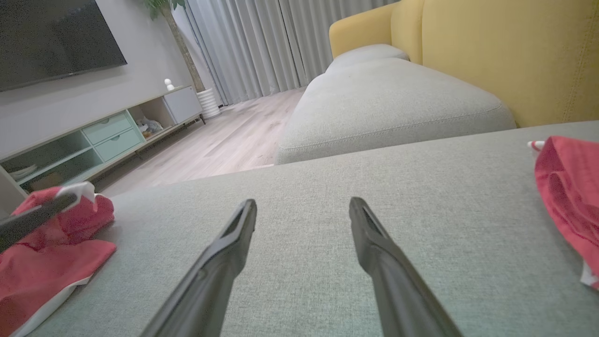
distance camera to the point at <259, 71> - 343 cm.
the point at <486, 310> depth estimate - 13 cm.
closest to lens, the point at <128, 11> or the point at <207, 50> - The point at <128, 11>.
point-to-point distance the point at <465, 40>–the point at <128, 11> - 320 cm.
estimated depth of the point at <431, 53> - 108 cm.
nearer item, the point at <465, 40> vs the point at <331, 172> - The point at <331, 172>.
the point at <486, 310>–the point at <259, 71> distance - 383 cm.
